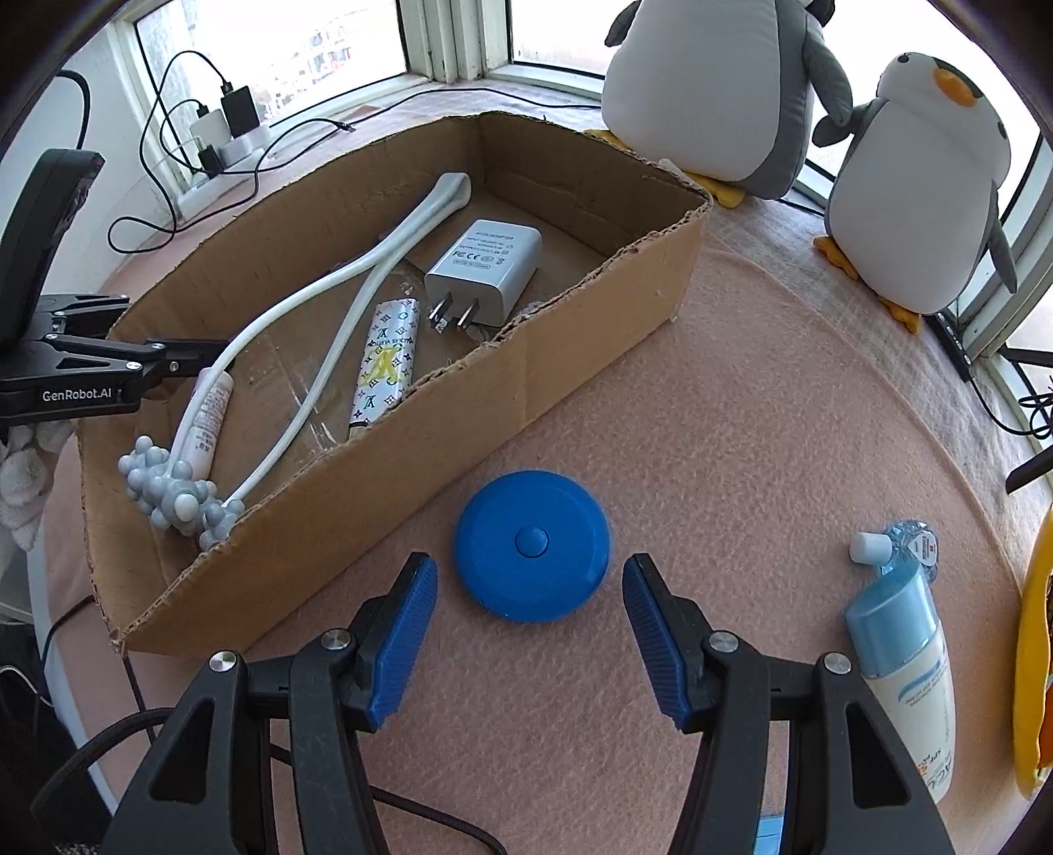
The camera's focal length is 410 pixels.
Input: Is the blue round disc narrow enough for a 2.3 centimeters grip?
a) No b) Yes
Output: a)
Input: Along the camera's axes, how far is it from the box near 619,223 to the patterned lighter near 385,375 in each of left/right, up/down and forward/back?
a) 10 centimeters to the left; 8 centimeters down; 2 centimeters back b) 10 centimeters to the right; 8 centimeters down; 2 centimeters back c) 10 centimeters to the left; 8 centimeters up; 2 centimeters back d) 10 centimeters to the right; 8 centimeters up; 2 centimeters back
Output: a)
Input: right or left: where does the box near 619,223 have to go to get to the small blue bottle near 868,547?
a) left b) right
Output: b)
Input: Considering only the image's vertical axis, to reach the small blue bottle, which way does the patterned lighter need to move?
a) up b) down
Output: b)
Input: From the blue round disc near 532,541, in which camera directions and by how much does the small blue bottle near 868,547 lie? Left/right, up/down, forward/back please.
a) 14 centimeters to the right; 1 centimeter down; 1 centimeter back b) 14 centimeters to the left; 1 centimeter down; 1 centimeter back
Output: a)
